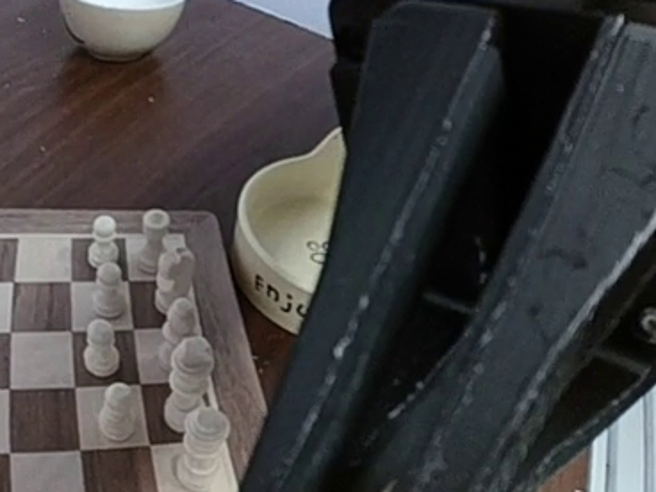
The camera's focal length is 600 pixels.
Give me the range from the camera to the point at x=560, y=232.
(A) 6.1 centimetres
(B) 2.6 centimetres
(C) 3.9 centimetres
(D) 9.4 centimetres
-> (A) 6.1 centimetres
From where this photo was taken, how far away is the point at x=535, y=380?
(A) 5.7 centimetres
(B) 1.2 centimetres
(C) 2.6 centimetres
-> (A) 5.7 centimetres
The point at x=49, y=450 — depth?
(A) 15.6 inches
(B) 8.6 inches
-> (B) 8.6 inches
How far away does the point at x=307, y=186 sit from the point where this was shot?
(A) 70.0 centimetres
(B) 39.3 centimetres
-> (B) 39.3 centimetres
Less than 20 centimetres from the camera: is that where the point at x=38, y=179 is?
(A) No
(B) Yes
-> (A) No
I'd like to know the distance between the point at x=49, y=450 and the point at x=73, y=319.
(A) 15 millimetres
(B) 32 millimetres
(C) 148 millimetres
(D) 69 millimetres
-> (D) 69 millimetres
